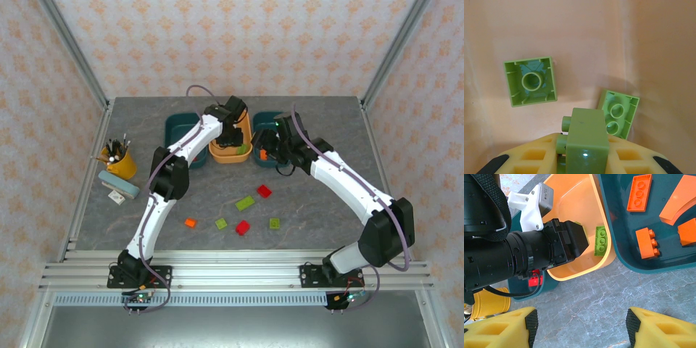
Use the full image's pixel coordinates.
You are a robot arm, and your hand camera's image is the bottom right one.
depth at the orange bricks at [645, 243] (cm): 22.6
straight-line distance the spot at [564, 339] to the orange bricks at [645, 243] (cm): 29.7
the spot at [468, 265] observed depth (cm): 13.2
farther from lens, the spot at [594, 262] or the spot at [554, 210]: spot at [554, 210]
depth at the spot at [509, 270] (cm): 16.5
